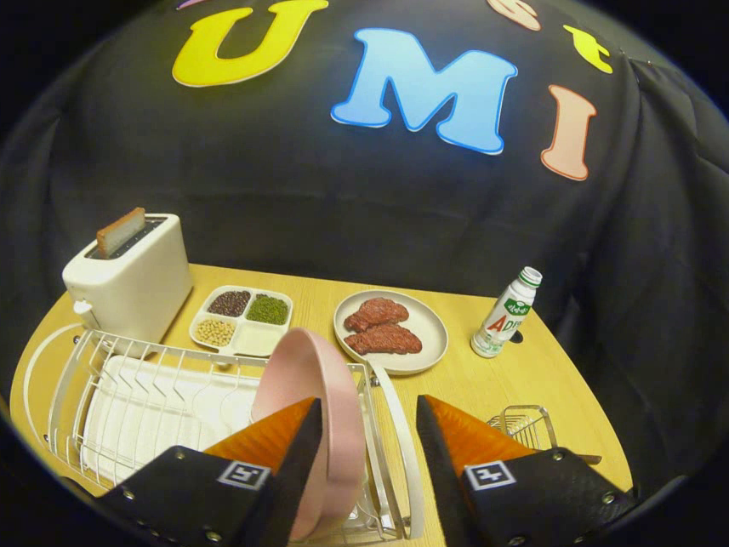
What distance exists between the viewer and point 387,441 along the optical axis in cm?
28.0

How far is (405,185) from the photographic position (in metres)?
0.525

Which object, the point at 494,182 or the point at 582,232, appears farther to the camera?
the point at 582,232

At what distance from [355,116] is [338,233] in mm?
277

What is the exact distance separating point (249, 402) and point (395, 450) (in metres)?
0.191

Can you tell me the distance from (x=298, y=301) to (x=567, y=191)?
2.312ft

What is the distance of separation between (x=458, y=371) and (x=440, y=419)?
1.138 feet

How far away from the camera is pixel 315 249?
58.8 cm

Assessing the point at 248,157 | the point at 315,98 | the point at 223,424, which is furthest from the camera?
the point at 248,157

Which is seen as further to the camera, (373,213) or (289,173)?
(373,213)

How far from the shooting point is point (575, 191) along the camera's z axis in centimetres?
53.6

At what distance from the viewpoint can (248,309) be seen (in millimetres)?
442

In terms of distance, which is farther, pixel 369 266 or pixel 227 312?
pixel 369 266

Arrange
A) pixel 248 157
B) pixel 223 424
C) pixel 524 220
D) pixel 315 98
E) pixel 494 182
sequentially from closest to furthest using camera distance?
pixel 223 424 → pixel 315 98 → pixel 248 157 → pixel 494 182 → pixel 524 220

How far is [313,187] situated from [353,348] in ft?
1.149

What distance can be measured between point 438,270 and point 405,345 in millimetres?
274

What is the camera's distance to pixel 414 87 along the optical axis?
0.414m

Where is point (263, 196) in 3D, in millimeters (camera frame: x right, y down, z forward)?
(-202, -179, 512)

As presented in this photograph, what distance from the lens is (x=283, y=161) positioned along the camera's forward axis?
0.480m

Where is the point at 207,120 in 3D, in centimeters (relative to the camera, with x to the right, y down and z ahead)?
(-31.4, -35.4, 40.4)

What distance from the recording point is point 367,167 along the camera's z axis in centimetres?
50.2

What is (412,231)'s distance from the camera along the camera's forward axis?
58.2 centimetres

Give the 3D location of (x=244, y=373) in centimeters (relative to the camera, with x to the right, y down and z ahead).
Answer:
(-16.3, 15.1, 32.7)
